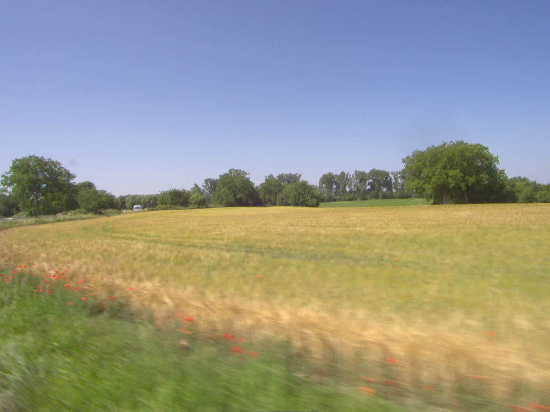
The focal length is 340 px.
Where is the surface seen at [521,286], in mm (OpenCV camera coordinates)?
(4844, 1521, 6508)

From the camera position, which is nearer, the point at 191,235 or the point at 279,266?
the point at 279,266

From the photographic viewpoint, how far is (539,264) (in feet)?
26.7

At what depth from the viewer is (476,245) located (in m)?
11.7

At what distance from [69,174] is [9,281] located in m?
71.0

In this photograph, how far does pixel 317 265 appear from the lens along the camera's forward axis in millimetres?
9109

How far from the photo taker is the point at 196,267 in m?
8.94

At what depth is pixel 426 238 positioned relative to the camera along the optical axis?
13.8 metres

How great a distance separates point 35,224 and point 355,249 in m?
40.8

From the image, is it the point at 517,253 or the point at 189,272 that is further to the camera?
the point at 517,253

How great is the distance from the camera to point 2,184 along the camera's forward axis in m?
62.8

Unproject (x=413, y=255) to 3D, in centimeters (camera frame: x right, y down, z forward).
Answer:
(412, 141, 996)

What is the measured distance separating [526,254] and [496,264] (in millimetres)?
1986

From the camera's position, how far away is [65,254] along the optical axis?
35.1 feet

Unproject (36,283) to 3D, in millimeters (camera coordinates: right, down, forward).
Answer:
(-5239, 1631, 7486)

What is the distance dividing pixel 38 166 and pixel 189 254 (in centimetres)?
6979

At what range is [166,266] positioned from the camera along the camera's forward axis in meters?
8.67

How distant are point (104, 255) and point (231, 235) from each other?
22.2 ft

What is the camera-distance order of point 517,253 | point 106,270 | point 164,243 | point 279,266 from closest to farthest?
point 106,270 → point 279,266 → point 517,253 → point 164,243

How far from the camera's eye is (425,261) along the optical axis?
941 cm

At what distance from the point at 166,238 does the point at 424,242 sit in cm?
1256

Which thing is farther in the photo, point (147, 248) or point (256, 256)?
point (147, 248)

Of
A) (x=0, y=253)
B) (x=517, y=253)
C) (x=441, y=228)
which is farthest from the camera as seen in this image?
(x=441, y=228)
